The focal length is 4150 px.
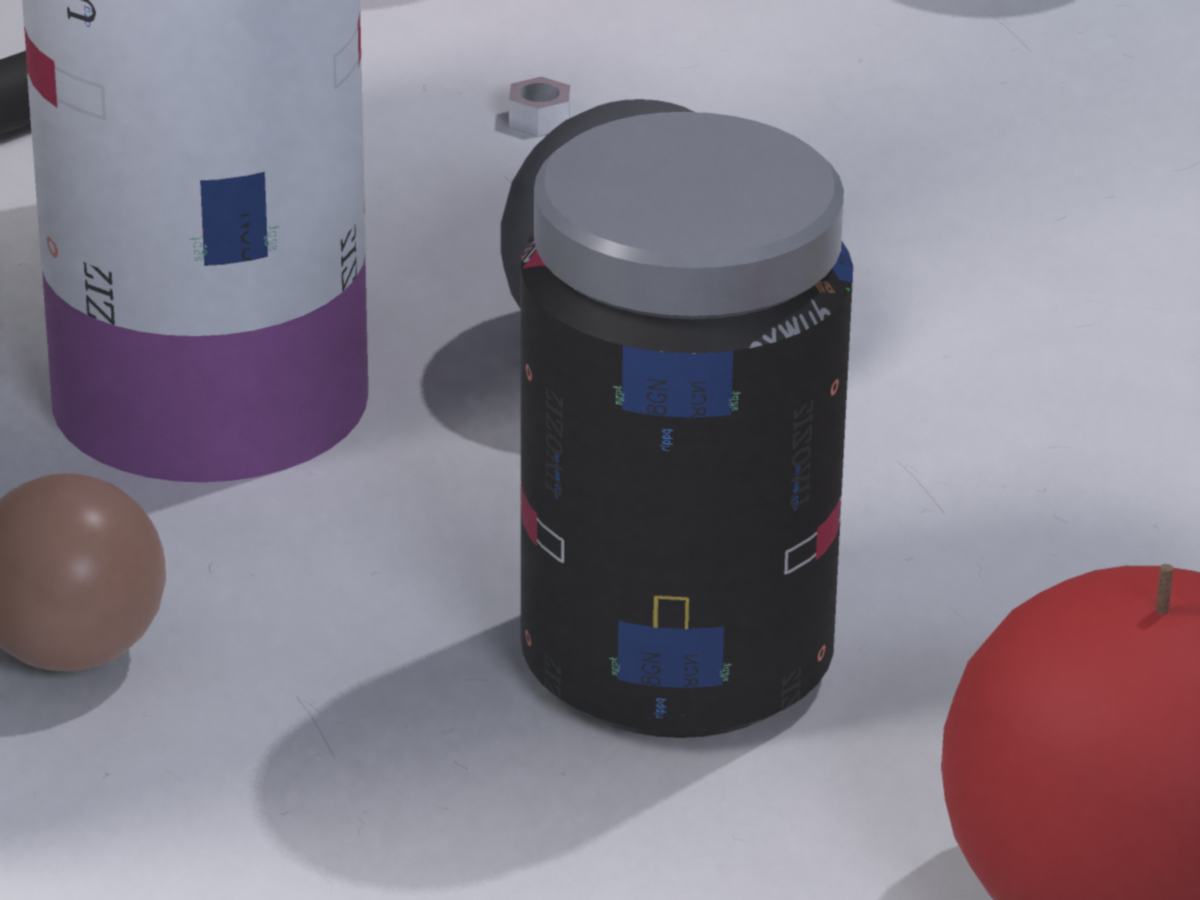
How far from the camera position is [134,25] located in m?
0.903

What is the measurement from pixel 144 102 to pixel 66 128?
2.5cm

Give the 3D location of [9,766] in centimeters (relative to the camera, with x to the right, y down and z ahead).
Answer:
(-12.4, 6.7, 87.5)

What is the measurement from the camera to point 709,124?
0.864 metres

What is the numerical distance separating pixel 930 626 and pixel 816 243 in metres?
0.125

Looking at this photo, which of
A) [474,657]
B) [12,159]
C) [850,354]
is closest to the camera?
[474,657]

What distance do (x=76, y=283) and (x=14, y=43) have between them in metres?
0.218

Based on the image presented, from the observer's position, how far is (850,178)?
1.092m

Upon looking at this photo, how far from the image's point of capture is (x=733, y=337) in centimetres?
82.8

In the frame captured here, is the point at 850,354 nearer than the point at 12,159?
Yes

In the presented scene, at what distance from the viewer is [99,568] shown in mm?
878

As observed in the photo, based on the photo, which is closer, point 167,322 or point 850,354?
point 167,322

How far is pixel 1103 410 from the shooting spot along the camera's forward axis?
997 mm

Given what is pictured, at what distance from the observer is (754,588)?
0.861 m

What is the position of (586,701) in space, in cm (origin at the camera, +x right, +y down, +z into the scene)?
(-0.3, 5.3, 88.1)

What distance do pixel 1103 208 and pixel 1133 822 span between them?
329 mm

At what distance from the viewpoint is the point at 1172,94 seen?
1.133 m

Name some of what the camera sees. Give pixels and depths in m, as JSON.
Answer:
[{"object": "ball", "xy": [76, 572], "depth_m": 0.877}]
